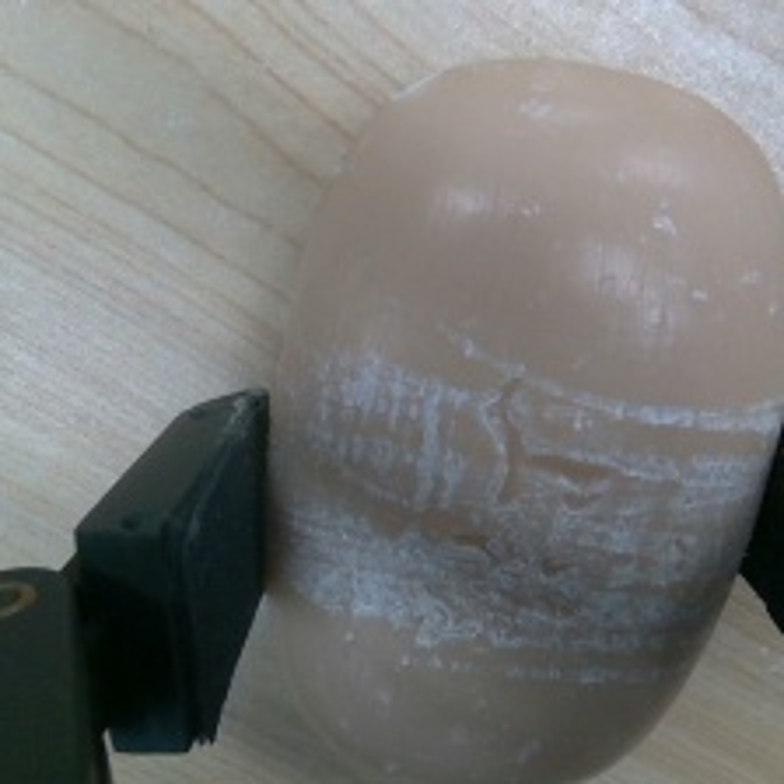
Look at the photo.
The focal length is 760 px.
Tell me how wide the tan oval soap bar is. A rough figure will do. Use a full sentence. The real width of the tan oval soap bar is roughly 5 centimetres.
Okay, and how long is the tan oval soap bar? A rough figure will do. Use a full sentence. Based on the photo, the length of the tan oval soap bar is estimated at 7 centimetres.
